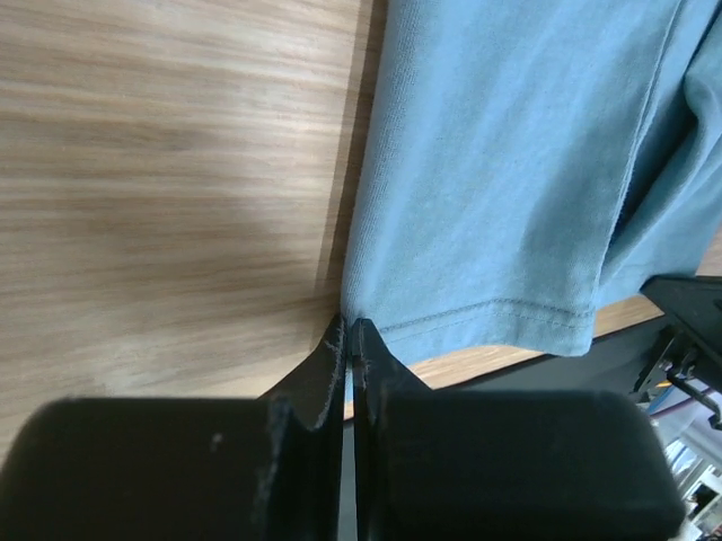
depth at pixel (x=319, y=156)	12 centimetres
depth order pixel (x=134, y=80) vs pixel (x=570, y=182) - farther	pixel (x=570, y=182)
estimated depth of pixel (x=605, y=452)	3 centimetres
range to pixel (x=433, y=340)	18 centimetres
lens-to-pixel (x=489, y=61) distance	13 centimetres
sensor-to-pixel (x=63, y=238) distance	9 centimetres
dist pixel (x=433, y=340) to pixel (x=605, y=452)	15 centimetres
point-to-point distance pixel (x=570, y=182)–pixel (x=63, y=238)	17 centimetres
